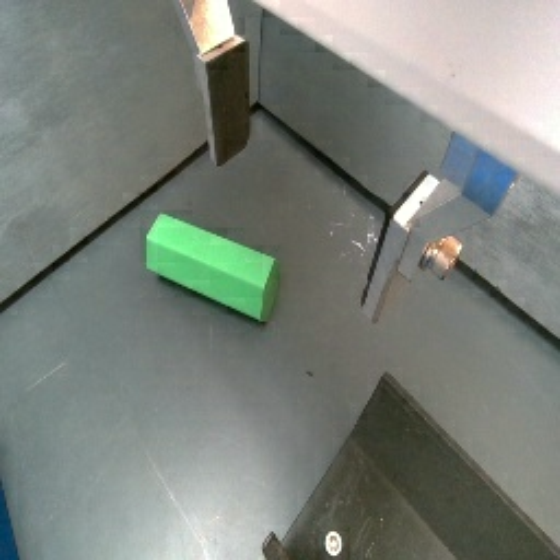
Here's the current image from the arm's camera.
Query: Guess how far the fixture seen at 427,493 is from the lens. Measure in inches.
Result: The fixture seen at 427,493 sits about 7.8 in away.
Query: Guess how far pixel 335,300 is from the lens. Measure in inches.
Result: Pixel 335,300 sits about 10.9 in away.
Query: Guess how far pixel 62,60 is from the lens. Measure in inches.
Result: Pixel 62,60 sits about 11.2 in away.
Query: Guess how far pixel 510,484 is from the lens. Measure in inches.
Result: Pixel 510,484 sits about 8.5 in away.
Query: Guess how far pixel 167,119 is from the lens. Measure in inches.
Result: Pixel 167,119 sits about 13.1 in away.
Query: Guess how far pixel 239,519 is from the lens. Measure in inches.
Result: Pixel 239,519 sits about 8.2 in away.
